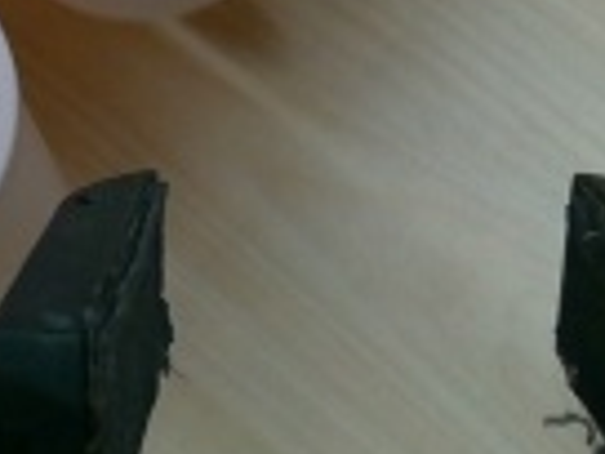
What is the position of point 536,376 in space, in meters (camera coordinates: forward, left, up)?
(0.251, -0.060, -0.038)

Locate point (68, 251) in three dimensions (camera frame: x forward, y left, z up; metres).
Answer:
(0.082, 0.020, -0.002)

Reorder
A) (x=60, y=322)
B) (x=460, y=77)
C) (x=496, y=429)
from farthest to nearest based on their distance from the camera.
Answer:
1. (x=460, y=77)
2. (x=496, y=429)
3. (x=60, y=322)

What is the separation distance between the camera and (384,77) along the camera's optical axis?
26.7 centimetres

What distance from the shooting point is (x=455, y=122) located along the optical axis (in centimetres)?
26.5

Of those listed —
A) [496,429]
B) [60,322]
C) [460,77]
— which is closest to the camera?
[60,322]

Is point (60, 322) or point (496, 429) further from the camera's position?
point (496, 429)

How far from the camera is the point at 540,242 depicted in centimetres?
25.9

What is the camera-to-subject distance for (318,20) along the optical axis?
0.269m

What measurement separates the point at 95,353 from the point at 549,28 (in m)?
0.229

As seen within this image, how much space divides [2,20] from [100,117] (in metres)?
0.040

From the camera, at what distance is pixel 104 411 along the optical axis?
72 millimetres

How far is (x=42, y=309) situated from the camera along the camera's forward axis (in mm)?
72

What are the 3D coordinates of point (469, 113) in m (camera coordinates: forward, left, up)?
(0.266, -0.046, 0.031)

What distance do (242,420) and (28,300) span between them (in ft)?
0.575

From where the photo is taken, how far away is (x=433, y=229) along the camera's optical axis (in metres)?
0.258

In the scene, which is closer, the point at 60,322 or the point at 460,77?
the point at 60,322

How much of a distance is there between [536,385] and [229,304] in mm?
81

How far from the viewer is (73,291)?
7.5 cm

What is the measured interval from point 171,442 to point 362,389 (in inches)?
1.95

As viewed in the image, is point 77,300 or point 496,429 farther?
point 496,429

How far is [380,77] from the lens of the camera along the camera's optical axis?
267 millimetres

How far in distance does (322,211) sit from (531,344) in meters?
0.064
